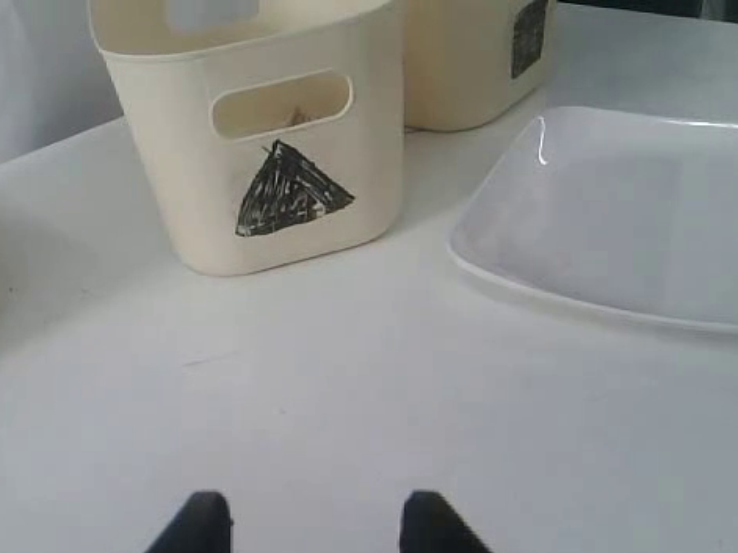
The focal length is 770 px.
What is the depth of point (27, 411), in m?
0.41
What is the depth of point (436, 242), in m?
0.49
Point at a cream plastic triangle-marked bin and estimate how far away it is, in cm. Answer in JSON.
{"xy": [267, 118], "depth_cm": 66.3}
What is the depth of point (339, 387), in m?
0.39
